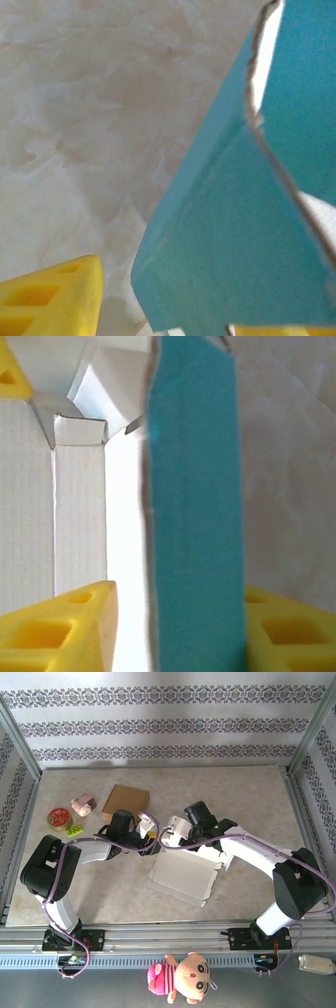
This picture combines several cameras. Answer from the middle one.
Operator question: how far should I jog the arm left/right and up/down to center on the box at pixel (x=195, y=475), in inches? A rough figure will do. right by 0, then up by 2
